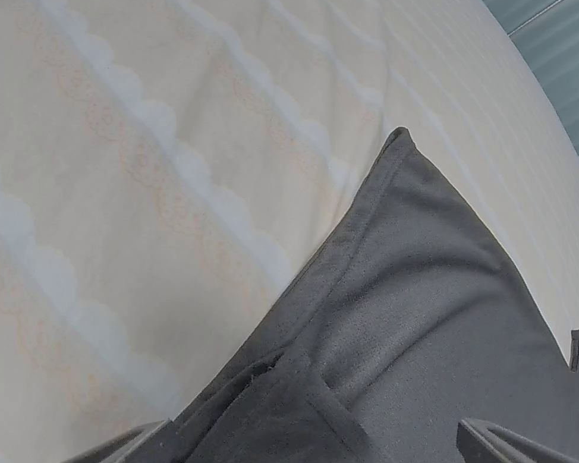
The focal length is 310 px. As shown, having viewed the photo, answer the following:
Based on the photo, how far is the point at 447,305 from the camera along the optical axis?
194 mm

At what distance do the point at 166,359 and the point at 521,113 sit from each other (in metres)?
0.698

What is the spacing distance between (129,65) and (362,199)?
15.1 centimetres

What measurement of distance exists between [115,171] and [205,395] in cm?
10.3

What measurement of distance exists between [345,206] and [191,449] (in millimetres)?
148

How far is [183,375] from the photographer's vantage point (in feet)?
0.374

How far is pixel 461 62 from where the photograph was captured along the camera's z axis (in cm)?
39.7

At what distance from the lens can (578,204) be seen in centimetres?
58.6

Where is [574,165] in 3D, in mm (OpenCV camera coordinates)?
(873, -241, 731)

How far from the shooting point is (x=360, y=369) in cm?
14.6

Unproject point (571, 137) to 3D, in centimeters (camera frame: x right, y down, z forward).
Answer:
(129.1, -49.3, 109.0)

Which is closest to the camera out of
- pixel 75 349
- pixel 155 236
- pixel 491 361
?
pixel 75 349

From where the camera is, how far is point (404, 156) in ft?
0.725

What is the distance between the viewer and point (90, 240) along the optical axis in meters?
0.114

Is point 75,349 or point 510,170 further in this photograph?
point 510,170

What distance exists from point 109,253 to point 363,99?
0.663ft

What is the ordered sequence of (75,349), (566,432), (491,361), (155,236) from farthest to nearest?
(566,432) > (491,361) > (155,236) > (75,349)

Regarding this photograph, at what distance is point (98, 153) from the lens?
0.414 ft

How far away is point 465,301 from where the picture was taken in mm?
205

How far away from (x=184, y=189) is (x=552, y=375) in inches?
16.18

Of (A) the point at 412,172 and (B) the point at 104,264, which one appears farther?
(A) the point at 412,172

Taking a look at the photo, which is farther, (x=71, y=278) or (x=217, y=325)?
(x=217, y=325)

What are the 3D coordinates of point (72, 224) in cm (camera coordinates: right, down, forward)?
(-8.7, -0.5, 11.2)
